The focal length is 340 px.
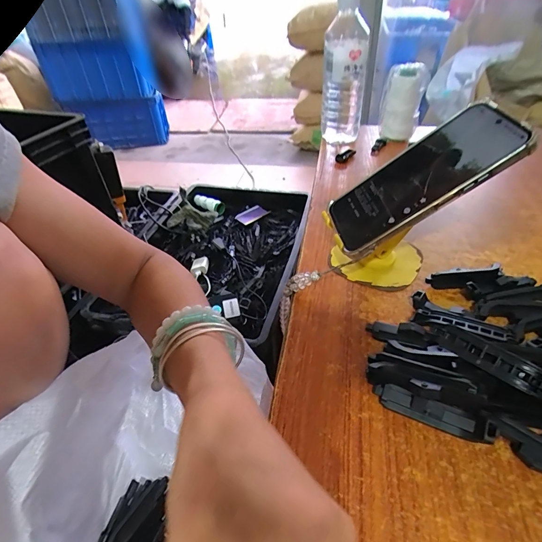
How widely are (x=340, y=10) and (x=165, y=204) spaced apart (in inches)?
28.05

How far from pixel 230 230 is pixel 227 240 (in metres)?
0.04

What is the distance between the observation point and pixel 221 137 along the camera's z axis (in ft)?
7.82

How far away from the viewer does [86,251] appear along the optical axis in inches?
10.36

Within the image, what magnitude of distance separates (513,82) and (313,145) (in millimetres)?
1186

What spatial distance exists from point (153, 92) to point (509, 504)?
242.8cm

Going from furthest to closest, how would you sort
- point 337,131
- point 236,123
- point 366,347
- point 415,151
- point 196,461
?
point 236,123 → point 337,131 → point 415,151 → point 366,347 → point 196,461

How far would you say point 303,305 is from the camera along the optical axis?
1.074 ft

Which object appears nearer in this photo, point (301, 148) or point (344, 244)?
point (344, 244)

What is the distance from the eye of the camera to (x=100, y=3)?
190.0 centimetres

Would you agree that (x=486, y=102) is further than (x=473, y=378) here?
Yes

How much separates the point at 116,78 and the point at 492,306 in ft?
7.86

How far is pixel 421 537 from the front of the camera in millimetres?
191

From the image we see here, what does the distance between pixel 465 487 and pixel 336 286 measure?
0.19 m

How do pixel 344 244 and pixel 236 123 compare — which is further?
pixel 236 123

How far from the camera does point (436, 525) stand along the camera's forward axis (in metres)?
0.20

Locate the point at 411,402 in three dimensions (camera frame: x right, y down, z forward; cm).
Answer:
(9.7, 9.1, 23.7)

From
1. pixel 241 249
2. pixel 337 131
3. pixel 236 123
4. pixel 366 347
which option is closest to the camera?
pixel 366 347

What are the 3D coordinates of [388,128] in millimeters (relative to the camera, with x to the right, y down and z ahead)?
(207, -250, 597)

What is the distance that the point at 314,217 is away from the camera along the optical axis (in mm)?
433

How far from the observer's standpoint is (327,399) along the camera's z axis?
0.26 m

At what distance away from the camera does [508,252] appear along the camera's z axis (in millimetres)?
371

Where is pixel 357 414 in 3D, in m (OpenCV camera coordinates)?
(0.062, 0.102, 0.245)
